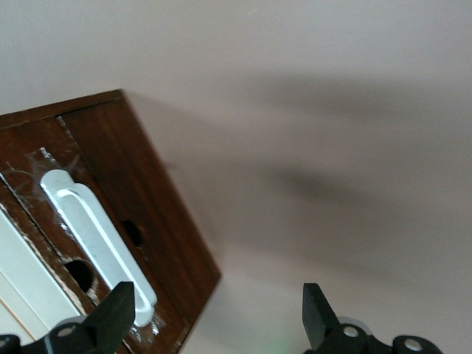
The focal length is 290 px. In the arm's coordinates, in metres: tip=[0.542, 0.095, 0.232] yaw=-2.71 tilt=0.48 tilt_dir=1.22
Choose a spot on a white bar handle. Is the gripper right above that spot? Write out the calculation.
White bar handle: pixel (76, 203)
Where the gripper would land: (291, 137)
Offset right in the picture ≈ -0.199 m
Offset up in the picture ≈ -0.043 m
Picture right, in the arm's axes = (cos(yaw), sin(yaw)) = (cos(-2.71), sin(-2.71)) = (-0.908, -0.418)
Picture up, in the arm's axes = (-sin(yaw), cos(yaw)) = (0.418, -0.908)
Move = offset right × picture right + offset up × picture up = -0.199 × (-0.908, -0.418) + (-0.043) × (0.418, -0.908) = (0.163, 0.122) m
Goal = tip + move = (0.542, 0.095) + (0.163, 0.122) = (0.705, 0.217) m
Distance to move = √(0.163² + 0.122²) = 0.204 m
Lined up (within 0.02 m)? 0.204 ≥ 0.02, so no
